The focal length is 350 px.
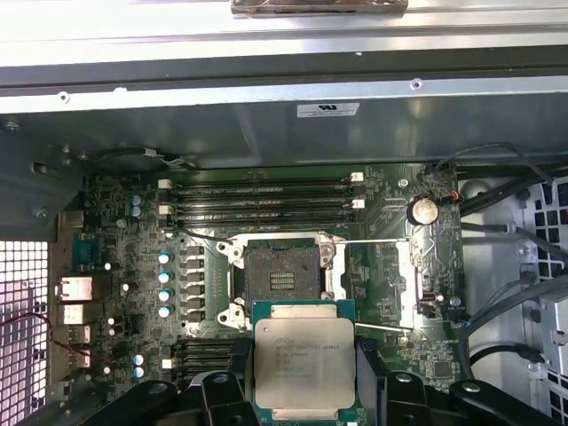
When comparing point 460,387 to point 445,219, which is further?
point 445,219

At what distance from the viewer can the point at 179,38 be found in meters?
0.310

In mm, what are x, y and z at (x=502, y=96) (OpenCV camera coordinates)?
(88, -48, 139)

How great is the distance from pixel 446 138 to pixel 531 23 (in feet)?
0.591

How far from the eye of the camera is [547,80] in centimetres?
13.4

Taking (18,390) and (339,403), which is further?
(18,390)

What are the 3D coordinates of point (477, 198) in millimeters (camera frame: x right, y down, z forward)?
(161, -15, 287)

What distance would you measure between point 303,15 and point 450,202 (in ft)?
0.671

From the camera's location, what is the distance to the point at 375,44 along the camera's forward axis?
0.997 ft

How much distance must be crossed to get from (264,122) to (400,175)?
0.468 feet

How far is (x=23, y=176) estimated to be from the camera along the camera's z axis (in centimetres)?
19.1

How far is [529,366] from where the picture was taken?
0.921 ft

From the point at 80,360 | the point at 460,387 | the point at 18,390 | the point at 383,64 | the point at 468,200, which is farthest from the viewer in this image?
the point at 468,200

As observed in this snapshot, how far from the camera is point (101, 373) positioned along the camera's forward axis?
273mm

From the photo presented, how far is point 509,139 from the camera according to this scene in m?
0.231

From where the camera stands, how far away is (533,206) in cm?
28.3

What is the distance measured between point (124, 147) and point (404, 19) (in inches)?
10.10
